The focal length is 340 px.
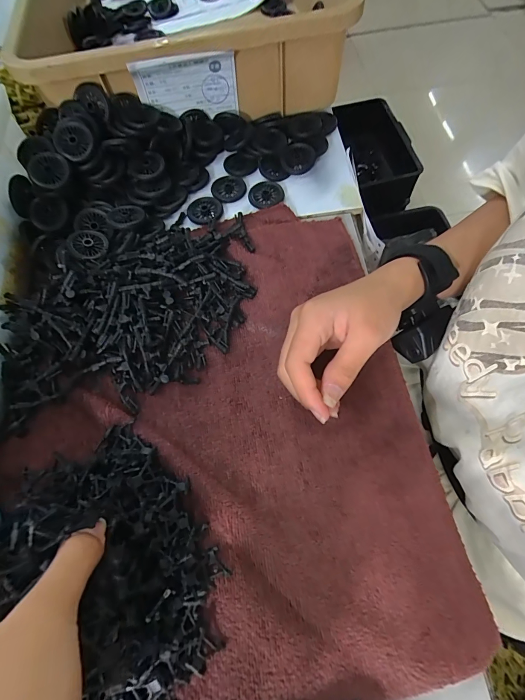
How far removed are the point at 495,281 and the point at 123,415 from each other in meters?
0.288

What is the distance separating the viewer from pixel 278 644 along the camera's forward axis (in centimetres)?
21.5

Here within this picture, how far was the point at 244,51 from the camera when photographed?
0.340 meters

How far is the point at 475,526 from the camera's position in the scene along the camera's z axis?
1.014ft

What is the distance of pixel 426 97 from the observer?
6.562 ft

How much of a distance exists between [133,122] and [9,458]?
1.127ft

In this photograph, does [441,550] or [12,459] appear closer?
[441,550]

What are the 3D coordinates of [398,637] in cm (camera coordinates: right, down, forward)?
(8.5, 17.9, 21.1)

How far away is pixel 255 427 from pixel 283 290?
13.0cm

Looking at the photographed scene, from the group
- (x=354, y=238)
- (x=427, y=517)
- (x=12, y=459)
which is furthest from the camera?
(x=354, y=238)

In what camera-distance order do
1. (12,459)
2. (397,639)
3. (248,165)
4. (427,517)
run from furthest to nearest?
(248,165) > (12,459) > (427,517) > (397,639)

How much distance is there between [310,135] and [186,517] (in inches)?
16.00

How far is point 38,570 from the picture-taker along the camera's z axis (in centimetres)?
16.2

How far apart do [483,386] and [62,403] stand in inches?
12.98

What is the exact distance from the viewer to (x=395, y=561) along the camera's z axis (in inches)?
9.07

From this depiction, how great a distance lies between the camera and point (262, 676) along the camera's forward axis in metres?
0.209

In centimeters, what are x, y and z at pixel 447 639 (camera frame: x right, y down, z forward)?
(11.5, 17.9, 21.0)

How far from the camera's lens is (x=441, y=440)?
278mm

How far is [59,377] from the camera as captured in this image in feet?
0.941

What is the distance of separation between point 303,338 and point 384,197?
90.6 cm

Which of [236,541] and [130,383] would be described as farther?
[130,383]

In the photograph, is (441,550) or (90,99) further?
(90,99)

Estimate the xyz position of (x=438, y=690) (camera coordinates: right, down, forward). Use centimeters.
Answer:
(10.5, 20.2, 20.1)
